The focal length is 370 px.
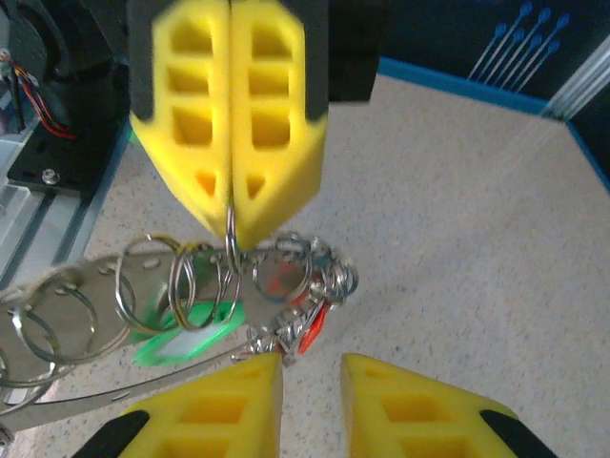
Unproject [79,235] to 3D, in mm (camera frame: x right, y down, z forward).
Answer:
(-195, 2, 319)

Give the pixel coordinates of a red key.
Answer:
(310, 334)

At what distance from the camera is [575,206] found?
21.60 inches

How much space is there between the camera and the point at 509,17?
61.8 centimetres

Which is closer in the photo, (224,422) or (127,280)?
(224,422)

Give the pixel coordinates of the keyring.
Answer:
(230, 250)

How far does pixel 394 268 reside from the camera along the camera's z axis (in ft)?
1.281

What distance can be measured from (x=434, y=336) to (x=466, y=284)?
0.082 meters

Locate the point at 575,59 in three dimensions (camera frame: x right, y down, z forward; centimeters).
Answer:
(49.3, -31.7, 67.7)

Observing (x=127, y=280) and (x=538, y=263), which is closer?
(x=127, y=280)

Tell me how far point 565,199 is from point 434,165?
0.221 metres

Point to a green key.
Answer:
(182, 340)

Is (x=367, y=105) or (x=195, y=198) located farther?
(x=367, y=105)

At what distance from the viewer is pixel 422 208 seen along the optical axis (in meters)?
0.456

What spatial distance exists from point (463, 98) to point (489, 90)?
100 millimetres

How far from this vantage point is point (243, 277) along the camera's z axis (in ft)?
0.367

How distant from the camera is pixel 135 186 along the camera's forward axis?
36.3cm

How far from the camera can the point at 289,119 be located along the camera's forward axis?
0.097m

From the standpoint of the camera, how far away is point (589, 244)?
50.5cm

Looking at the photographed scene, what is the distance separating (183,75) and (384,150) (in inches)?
16.96
